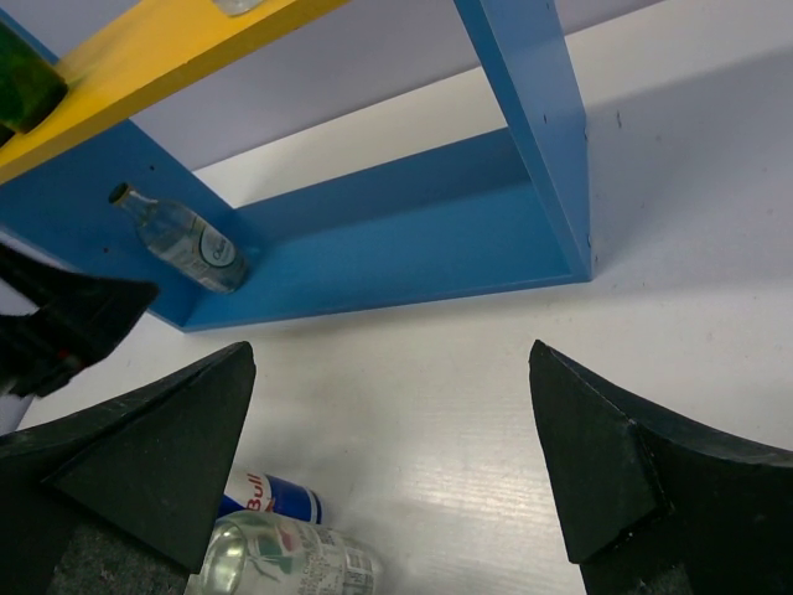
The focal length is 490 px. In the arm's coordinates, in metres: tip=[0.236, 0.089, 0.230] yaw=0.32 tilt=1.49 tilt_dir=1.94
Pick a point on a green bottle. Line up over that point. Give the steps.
Green bottle: at (31, 86)
Where the gripper would land: (577, 501)
Offset right in the picture ≈ -0.304 m
Offset up in the picture ≈ 0.287 m
Picture right, in the arm's axes = (cos(yaw), sin(yaw)) = (cos(0.32), sin(0.32)) = (0.949, 0.315)
Picture up, in the arm's axes = (-sin(yaw), cos(yaw)) = (-0.315, 0.949)
Move = offset right * picture right + offset up * picture up = -0.304 * (0.949, 0.315) + 0.287 * (-0.315, 0.949) = (-0.379, 0.177) m
New position = tip + move = (0.236, 0.089) + (-0.379, 0.177) = (-0.143, 0.266) m
Distance to move = sqrt((-0.379)^2 + 0.177^2) = 0.418 m
Lined up before the move (within 0.02 m)? 0.418 >= 0.02, so no
